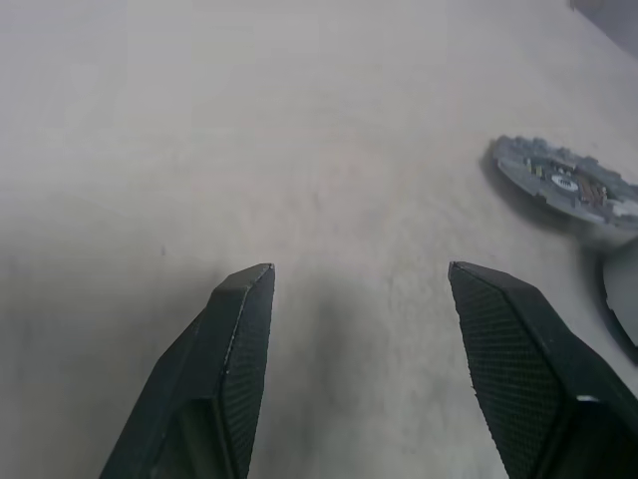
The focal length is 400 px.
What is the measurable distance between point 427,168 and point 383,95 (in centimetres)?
6.6

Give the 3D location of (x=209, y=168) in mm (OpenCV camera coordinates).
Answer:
(-46, -31, 164)

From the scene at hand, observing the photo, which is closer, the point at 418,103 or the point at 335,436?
the point at 335,436

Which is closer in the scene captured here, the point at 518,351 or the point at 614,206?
the point at 518,351

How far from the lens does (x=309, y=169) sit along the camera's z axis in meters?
0.182

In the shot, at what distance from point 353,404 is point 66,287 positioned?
0.094 metres

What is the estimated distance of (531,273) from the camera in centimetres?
19.0

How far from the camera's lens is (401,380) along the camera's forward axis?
132 millimetres

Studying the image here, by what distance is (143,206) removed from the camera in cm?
14.2

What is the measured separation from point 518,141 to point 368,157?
0.319 ft

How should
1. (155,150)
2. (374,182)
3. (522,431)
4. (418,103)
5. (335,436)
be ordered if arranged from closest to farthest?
(522,431) → (335,436) → (155,150) → (374,182) → (418,103)

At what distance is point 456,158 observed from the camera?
0.752 feet

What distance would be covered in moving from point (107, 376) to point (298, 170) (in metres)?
0.112

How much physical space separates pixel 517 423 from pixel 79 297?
4.66 inches

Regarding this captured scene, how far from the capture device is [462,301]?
98 mm

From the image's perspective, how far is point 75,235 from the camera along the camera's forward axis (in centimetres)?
12.8

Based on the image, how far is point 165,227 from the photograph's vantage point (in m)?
0.140

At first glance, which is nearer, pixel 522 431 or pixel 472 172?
pixel 522 431

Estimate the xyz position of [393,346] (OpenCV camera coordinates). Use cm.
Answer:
(2.6, 3.7, 13.9)

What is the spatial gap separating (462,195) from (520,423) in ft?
0.517

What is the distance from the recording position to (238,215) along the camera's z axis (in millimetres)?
154

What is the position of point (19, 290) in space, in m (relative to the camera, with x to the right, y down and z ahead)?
(-0.087, 0.014, 0.113)

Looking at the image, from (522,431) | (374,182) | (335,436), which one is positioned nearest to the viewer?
(522,431)
